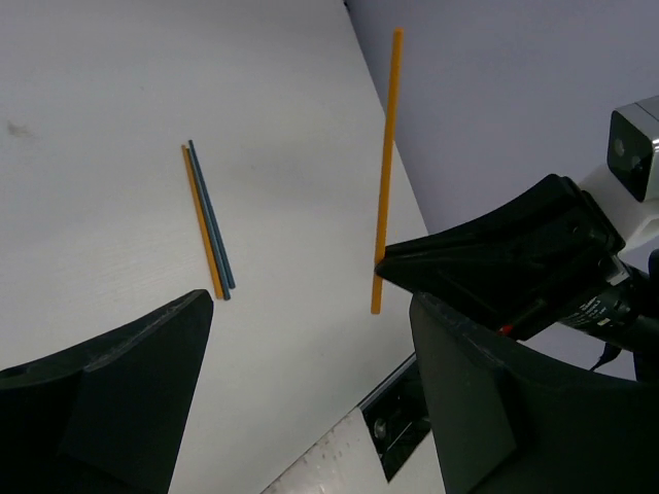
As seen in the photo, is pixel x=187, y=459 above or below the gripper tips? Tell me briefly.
In the photo, pixel x=187, y=459 is below the gripper tips.
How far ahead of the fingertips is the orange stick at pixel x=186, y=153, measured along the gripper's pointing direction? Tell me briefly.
Estimated 31.0 centimeters.
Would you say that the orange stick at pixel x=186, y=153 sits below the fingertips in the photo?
No.
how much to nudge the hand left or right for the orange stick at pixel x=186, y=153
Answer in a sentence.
My estimate is 16.1 centimeters left.
